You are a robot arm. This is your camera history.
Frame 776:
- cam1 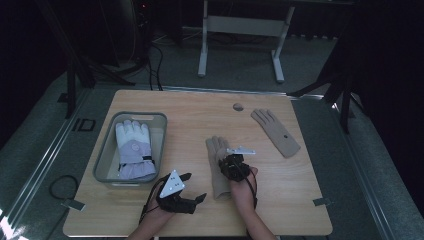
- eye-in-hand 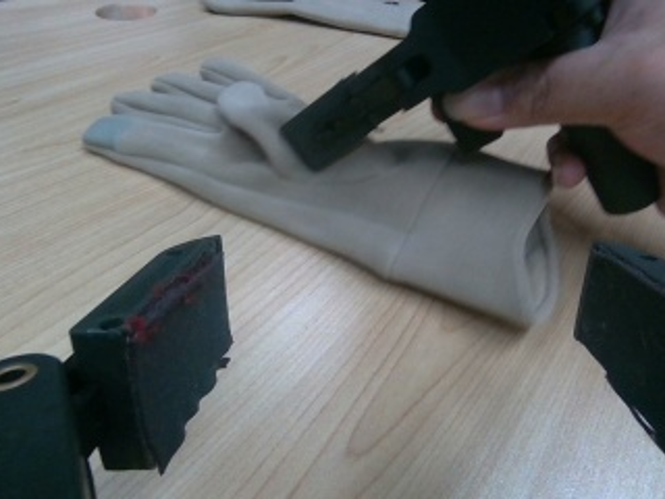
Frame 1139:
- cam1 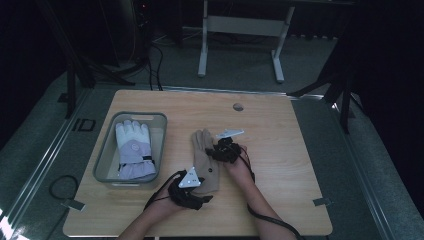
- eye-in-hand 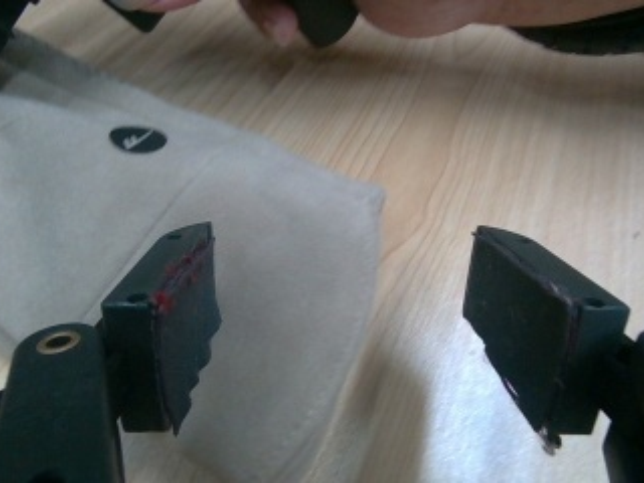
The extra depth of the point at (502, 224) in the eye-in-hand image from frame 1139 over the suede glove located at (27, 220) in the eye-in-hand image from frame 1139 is 0.041 metres.
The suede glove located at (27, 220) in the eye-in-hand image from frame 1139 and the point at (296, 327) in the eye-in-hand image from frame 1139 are 0.075 metres apart.
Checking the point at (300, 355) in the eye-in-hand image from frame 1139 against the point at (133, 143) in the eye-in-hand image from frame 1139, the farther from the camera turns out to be the point at (133, 143) in the eye-in-hand image from frame 1139.
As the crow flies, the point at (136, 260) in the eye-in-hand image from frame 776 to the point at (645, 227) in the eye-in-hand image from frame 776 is 0.239 metres.
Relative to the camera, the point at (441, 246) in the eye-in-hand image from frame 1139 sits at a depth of 0.144 metres.
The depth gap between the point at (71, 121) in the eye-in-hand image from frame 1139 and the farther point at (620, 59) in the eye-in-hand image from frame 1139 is 0.080 metres.
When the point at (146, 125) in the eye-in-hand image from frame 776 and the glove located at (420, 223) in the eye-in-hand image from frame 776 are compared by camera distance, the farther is the point at (146, 125) in the eye-in-hand image from frame 776.
